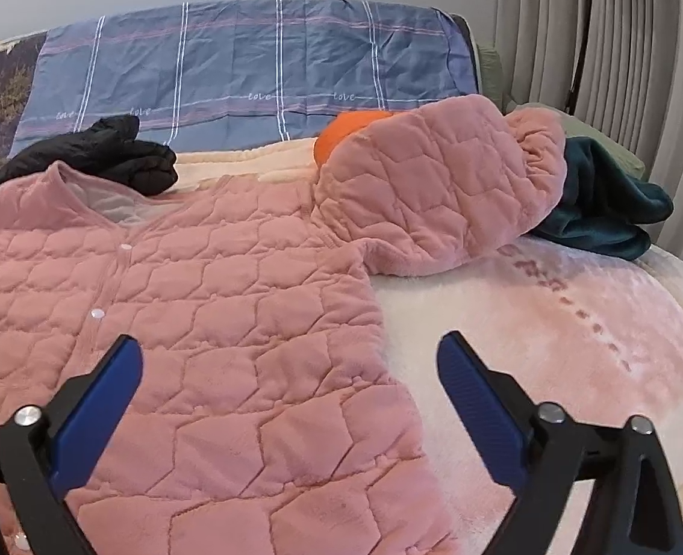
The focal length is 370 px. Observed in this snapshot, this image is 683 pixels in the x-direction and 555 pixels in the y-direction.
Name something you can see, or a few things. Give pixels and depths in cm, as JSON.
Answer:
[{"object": "pale blanket", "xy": [568, 334], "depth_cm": 26.7}, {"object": "dark teal cloth", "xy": [597, 203], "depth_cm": 38.7}]

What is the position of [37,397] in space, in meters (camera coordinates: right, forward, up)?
(-0.193, 0.173, -0.088)

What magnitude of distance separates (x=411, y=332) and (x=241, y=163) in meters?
0.572

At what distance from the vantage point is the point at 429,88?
3.449 feet

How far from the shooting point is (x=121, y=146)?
381 millimetres

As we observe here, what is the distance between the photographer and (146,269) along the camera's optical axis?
305 mm

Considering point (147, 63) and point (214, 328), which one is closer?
point (214, 328)

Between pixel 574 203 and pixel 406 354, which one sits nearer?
pixel 406 354

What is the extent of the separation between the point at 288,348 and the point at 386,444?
0.092 meters

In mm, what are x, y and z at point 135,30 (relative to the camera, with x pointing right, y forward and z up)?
(-638, 848, 779)

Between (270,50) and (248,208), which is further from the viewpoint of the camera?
(270,50)

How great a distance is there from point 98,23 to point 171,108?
18.35 inches

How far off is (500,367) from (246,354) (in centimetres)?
18.1

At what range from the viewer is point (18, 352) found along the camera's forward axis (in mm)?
197

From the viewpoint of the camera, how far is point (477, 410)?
9.1 centimetres

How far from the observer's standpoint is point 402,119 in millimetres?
324

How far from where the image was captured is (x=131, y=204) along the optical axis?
379mm

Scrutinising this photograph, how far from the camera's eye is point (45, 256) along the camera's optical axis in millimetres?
294
